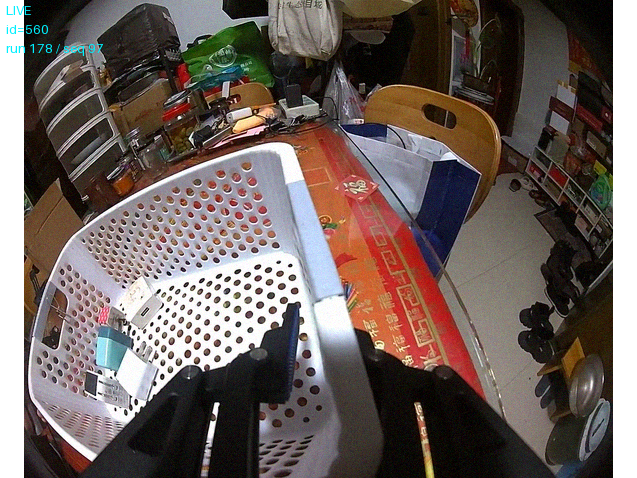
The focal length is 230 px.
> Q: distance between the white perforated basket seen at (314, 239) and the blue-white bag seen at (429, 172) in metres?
0.397 m.
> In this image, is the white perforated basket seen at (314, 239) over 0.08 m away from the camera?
Yes.
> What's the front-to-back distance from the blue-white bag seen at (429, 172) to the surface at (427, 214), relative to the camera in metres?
0.068 m.
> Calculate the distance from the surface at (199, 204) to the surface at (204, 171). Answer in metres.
0.037 m.
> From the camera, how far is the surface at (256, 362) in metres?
0.079 m.
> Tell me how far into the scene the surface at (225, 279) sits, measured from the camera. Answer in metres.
0.244 m.
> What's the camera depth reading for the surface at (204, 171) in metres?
0.183 m.
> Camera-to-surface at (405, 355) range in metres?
0.182 m.
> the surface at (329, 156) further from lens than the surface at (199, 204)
Yes.
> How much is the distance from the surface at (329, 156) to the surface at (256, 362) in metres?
0.425 m.
